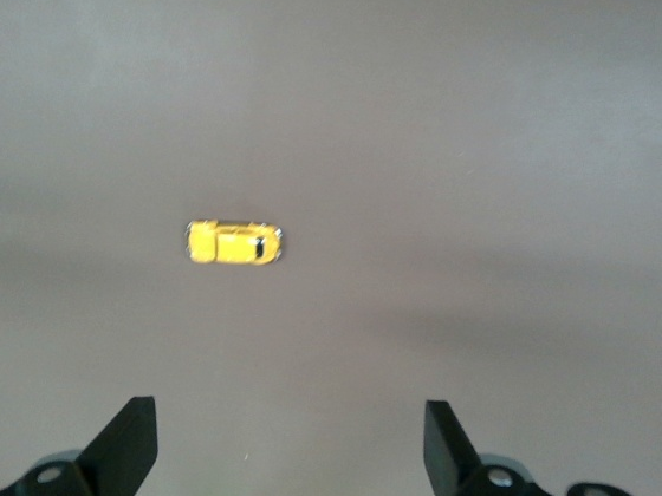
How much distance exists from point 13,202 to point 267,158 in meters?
0.31

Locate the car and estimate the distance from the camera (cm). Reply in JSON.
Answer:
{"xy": [234, 243], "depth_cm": 51.5}

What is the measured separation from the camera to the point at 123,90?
1.643ft

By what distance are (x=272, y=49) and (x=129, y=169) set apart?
21.3cm

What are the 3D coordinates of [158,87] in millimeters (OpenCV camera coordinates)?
(-191, -178, 501)

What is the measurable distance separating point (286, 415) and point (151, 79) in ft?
1.45

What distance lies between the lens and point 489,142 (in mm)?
517

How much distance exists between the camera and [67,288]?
1.830ft

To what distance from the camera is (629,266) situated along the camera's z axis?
554mm

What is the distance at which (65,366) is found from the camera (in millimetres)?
585

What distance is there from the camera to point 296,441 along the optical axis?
0.61m

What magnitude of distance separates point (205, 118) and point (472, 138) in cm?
30.2

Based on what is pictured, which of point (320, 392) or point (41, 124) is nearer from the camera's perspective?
point (41, 124)

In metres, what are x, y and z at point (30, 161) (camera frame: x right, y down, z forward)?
(-0.348, -0.101, 0.519)

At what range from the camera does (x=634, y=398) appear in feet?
1.96

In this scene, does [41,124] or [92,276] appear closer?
[41,124]

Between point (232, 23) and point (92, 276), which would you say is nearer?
point (232, 23)

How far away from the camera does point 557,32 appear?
0.49 m
